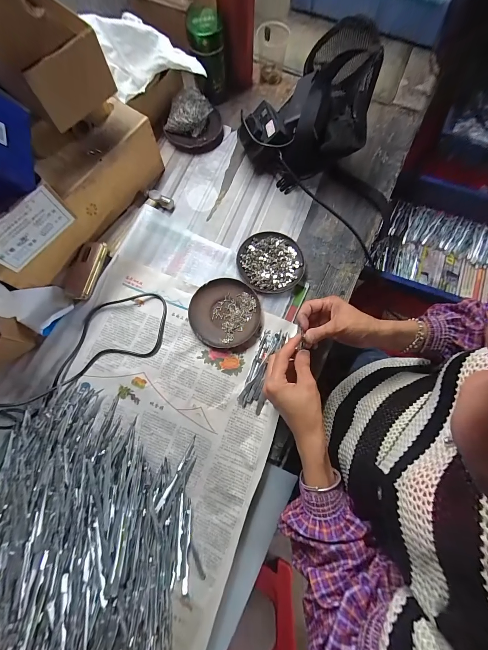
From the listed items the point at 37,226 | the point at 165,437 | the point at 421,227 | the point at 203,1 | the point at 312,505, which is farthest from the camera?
the point at 421,227

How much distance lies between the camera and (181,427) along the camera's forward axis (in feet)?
1.34

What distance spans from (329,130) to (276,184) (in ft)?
0.41

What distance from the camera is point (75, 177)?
0.41 meters

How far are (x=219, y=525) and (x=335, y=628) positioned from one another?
169 millimetres

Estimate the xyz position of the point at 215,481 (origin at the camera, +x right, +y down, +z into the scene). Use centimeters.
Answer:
(-4.1, 22.6, 38.4)

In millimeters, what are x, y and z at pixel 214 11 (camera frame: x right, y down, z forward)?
(-54, -568, 482)

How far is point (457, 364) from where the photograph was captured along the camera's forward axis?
297 millimetres

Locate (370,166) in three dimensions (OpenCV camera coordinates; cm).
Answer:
(25.4, -31.9, 53.4)

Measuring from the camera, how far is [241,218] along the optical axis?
50.3cm

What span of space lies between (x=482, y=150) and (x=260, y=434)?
884 millimetres

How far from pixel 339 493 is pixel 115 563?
299 mm

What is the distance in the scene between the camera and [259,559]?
36.6 centimetres

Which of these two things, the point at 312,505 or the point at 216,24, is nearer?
the point at 312,505

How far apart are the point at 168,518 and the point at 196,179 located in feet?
1.89

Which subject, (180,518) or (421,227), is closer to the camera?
(180,518)

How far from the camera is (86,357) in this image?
0.43m

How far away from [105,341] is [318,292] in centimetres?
37.1

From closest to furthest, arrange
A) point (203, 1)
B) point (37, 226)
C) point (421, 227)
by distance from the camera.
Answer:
point (37, 226) → point (203, 1) → point (421, 227)

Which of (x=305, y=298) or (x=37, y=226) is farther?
(x=305, y=298)

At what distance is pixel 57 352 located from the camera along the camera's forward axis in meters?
0.44

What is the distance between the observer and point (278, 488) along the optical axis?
15.19 inches

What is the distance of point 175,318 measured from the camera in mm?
453
